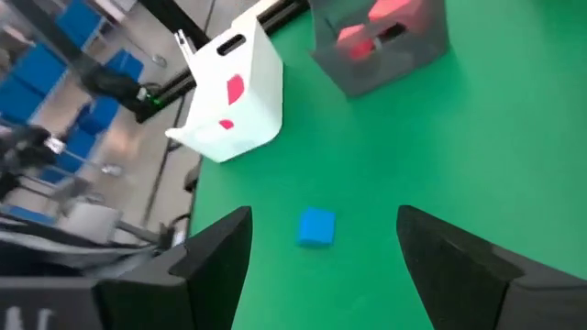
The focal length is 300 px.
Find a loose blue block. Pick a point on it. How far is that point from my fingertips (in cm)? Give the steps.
Where the fingertips would meet: pixel (323, 217), depth ≈ 10.9 cm
Loose blue block: pixel (315, 227), depth ≈ 26.2 cm
Forward = object depth − fingertip depth = 26.2 − 10.9 = 15.3 cm
Right of the fingertips ≈ 0.8 cm
Down from the fingertips ≈ 3.6 cm
Straight-line distance = √(forward² + right² + down²) = √(15.3² + 0.8² + 3.6²) = 15.7 cm
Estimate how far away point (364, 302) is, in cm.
22.2
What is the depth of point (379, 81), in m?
0.312
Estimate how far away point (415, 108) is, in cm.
28.1
